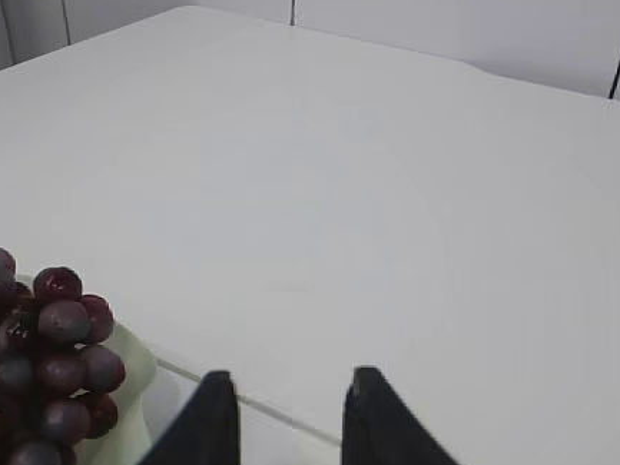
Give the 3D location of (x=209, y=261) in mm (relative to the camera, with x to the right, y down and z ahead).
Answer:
(-68, 20, 476)

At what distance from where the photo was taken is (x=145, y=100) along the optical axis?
2.310 feet

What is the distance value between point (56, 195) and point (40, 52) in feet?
2.459

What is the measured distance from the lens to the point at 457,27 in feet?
2.754

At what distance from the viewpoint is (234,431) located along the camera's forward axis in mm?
105

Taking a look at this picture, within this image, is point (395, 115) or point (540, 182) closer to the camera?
point (540, 182)

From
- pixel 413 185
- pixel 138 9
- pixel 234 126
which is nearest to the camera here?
pixel 413 185

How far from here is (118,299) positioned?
1.430 ft

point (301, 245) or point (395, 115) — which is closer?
point (301, 245)

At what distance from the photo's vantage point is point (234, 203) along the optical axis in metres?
0.541

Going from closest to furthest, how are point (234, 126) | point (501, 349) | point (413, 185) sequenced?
point (501, 349)
point (413, 185)
point (234, 126)

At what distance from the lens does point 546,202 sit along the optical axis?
0.566 metres

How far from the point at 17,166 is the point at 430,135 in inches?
14.41

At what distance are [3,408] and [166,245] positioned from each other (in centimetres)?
24.4

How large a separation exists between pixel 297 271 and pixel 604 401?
20.0cm

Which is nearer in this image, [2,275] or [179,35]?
[2,275]

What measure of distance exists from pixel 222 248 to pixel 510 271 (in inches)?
7.81

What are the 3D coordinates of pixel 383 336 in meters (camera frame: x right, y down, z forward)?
(0.043, 0.062, 0.417)

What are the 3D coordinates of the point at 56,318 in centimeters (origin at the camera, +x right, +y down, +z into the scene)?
(-9.7, 3.3, 26.8)

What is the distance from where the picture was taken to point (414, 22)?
85.9 cm

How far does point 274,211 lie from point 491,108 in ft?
1.010

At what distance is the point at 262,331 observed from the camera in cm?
41.7

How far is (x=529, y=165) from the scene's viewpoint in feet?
2.032
